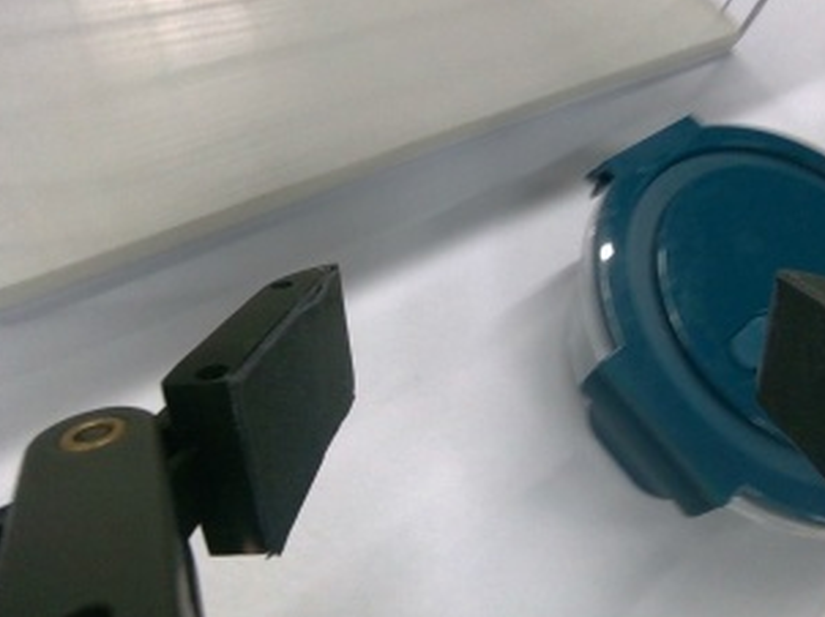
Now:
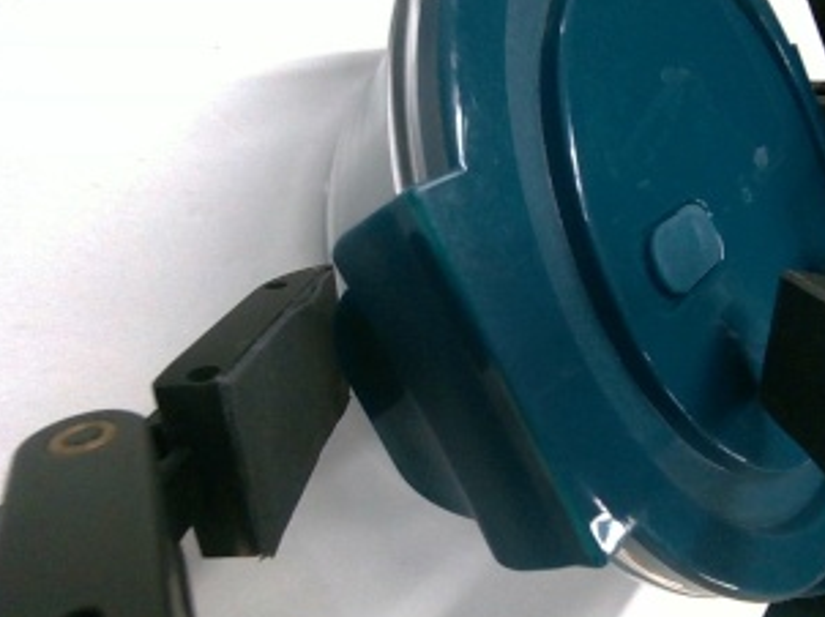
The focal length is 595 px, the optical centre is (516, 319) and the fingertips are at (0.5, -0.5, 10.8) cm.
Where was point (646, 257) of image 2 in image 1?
[728, 355]
